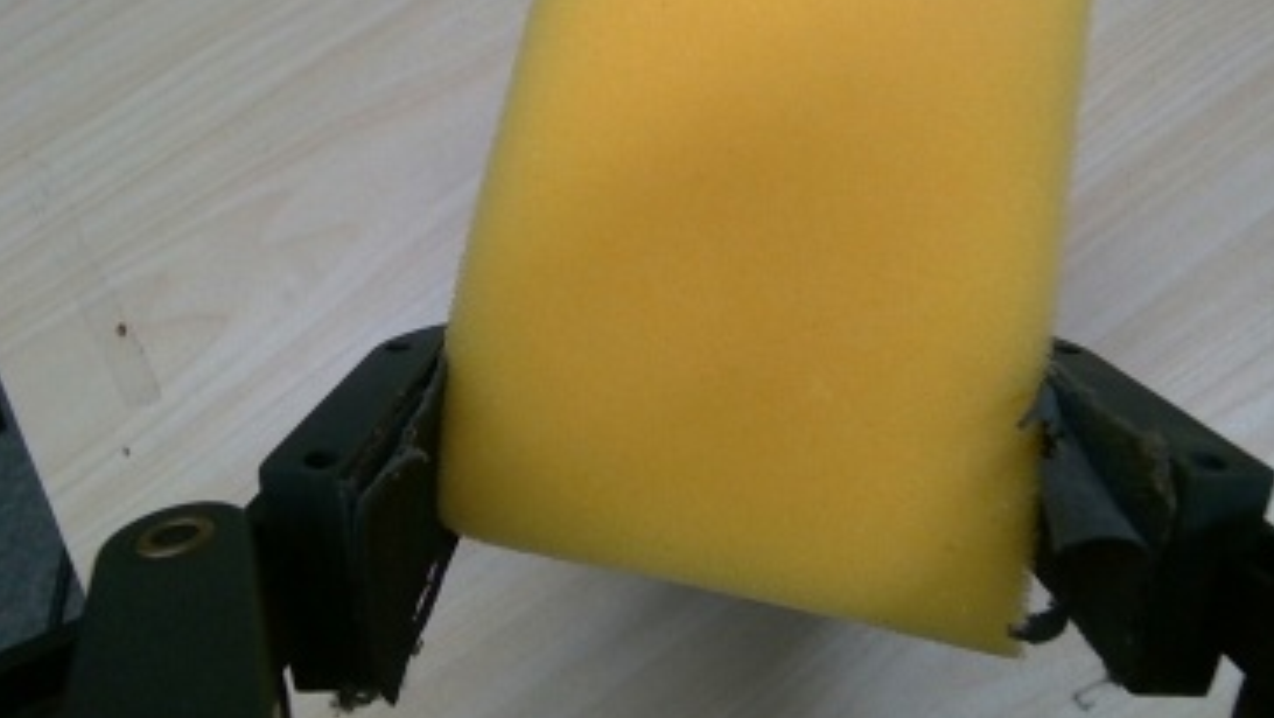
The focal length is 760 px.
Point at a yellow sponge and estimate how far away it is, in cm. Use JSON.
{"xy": [747, 344], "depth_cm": 8.3}
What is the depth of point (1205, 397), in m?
0.16
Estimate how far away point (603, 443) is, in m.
0.08
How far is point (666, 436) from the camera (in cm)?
8.3
